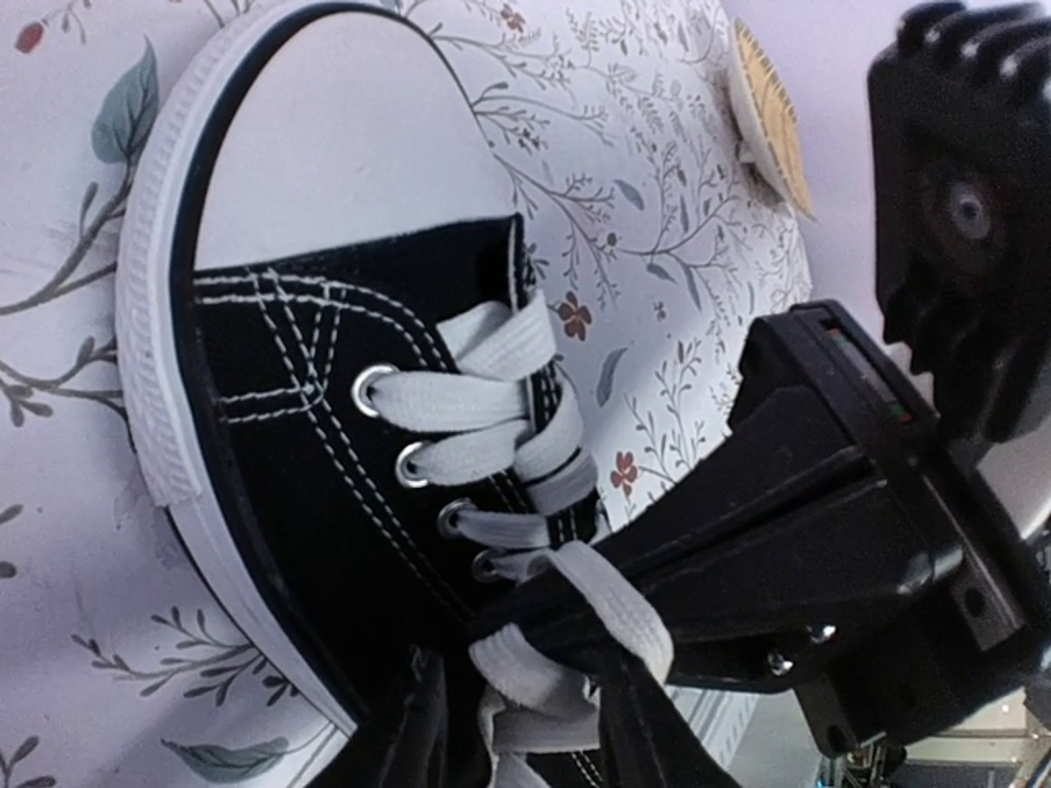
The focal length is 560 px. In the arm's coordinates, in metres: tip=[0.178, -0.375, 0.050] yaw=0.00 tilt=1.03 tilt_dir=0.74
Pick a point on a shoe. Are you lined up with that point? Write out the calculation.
Shoe: pixel (355, 419)
Going straight down, the gripper lands at: (522, 670)
Offset right in the image ≈ -0.028 m
Offset up in the image ≈ 0.045 m
Image right, in the arm's axes = (cos(yaw), sin(yaw)) = (cos(0.00), sin(0.00)) = (1.000, 0.000)
Image up, in the arm's axes = (-sin(yaw), cos(yaw)) = (0.000, 1.000)
Move = offset right * image right + offset up * image up = -0.028 * (1.000, 0.000) + 0.045 * (0.000, 1.000) = (-0.028, 0.045) m
New position = tip + move = (0.178, -0.375) + (-0.028, 0.045) = (0.150, -0.330) m
Distance to move = sqrt((-0.028)^2 + 0.045^2) = 0.053 m
Lined up (within 0.02 m)? 0.053 >= 0.02, so no
